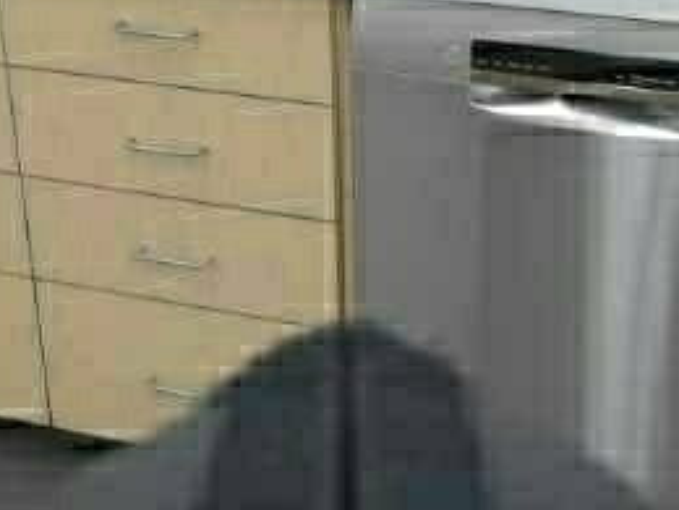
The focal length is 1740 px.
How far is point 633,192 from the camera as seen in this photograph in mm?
1778

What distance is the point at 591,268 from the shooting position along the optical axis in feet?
6.02

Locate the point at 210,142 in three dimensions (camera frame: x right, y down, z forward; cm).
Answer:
(-14.7, -12.7, 197.1)

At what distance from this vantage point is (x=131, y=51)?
6.434 ft

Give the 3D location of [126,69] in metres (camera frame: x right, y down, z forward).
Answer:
(-0.242, -0.210, 1.975)

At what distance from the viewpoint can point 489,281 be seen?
1892mm

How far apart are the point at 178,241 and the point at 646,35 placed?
2.077 feet

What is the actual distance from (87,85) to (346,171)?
1.069ft

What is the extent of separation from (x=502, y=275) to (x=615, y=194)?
167 millimetres

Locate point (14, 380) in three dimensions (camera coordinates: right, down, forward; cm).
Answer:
(-42.2, 16.3, 224.5)

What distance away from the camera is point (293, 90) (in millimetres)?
1900

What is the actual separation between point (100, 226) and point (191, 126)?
197 millimetres

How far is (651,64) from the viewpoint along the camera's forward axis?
5.617ft

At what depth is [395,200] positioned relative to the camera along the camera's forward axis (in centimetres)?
189.7

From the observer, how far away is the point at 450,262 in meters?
1.90

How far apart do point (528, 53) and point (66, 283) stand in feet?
2.28

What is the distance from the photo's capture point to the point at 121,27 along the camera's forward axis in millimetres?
1952
